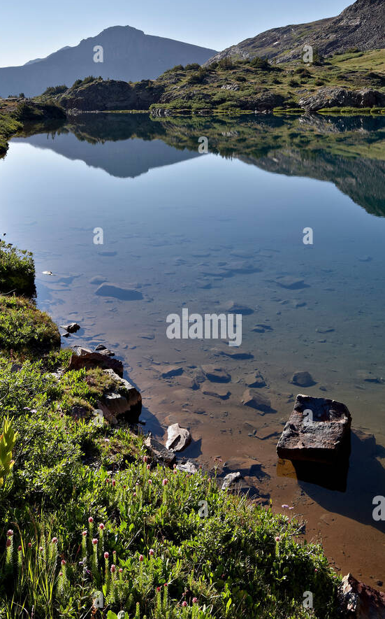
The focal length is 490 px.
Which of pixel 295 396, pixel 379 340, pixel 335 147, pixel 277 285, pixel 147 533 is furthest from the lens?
pixel 335 147

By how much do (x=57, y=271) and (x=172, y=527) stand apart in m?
20.0

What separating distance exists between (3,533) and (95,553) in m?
1.11

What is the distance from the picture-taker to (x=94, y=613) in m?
4.76

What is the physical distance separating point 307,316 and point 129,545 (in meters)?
14.4

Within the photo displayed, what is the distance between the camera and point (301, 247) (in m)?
28.7

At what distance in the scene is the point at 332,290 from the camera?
2205cm

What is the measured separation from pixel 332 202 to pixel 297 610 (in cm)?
3897

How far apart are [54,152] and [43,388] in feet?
225

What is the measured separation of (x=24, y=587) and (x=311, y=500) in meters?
6.26

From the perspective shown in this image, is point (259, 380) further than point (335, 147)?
No

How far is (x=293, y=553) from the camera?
6482 millimetres

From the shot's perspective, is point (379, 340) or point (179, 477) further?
point (379, 340)

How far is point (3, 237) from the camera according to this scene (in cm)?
3018

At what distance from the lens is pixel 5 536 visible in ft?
18.1

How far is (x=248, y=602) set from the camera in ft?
18.2

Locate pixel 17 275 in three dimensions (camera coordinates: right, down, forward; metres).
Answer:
(-6.49, -1.19, 18.70)

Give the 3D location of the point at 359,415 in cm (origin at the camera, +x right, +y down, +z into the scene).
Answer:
(431, 273, 1236)

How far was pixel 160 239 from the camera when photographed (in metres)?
31.2

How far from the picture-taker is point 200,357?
1572 centimetres

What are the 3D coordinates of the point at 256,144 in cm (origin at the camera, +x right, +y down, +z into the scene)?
(937, -2361, 7393)

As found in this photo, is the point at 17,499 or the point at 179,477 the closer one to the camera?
the point at 17,499

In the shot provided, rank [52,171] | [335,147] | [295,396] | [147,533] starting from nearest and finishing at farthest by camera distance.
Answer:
1. [147,533]
2. [295,396]
3. [52,171]
4. [335,147]
